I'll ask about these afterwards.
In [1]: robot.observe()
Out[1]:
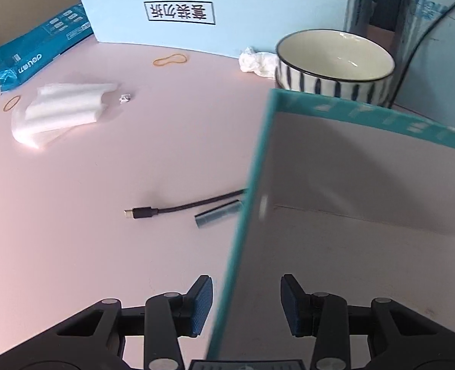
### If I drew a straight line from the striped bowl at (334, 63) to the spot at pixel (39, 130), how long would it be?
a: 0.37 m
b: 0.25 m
a: 0.37 m

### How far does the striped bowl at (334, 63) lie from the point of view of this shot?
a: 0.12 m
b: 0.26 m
b: 0.26 m

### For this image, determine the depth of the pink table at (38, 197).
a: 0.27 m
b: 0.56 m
a: 0.27 m

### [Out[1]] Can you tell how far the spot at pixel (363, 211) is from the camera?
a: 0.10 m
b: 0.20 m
b: 0.20 m

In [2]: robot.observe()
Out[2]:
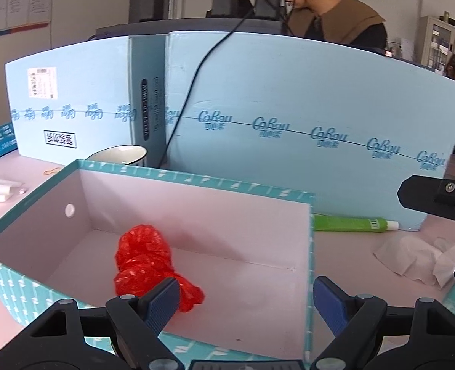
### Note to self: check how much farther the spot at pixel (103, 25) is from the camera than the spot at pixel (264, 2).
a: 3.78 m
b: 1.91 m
b: 1.91 m

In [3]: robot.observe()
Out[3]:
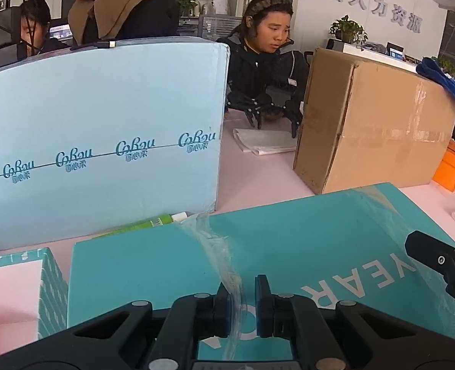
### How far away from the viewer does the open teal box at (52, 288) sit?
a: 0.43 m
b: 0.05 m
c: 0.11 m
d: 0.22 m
d: 0.22 m

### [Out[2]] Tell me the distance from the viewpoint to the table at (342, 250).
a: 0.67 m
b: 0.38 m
b: 0.38 m

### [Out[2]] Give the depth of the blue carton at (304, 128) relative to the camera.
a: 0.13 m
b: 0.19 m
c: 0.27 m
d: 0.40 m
d: 0.40 m

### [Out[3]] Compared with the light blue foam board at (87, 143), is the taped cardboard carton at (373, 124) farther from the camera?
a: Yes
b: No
a: Yes

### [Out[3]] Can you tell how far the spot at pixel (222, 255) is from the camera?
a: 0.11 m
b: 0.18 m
b: 0.18 m

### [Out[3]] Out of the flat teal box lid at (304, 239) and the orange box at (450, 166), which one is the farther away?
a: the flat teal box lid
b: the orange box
b: the orange box

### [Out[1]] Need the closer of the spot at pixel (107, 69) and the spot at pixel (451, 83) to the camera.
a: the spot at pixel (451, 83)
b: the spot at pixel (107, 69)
a: the spot at pixel (451, 83)

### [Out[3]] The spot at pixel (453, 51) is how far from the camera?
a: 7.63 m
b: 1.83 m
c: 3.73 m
c: 3.73 m

